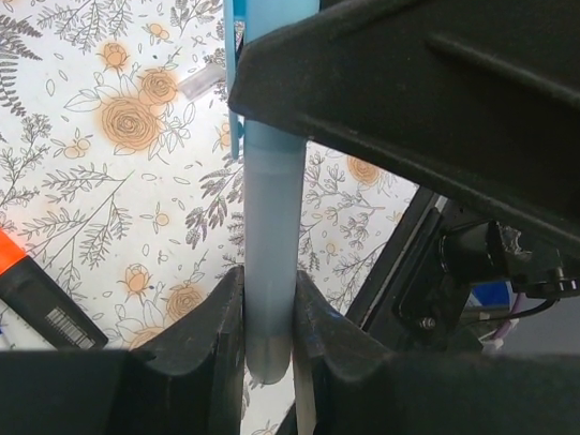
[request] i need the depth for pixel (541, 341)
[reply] The depth is 489 millimeters.
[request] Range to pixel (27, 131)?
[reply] Estimated at 274 millimeters.
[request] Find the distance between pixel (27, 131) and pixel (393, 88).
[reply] 279 millimeters
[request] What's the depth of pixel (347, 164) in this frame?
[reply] Roughly 406 millimeters.
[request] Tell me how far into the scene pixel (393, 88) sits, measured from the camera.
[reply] That's 78 millimeters.
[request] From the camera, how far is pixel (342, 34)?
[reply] I'd estimate 74 millimeters.
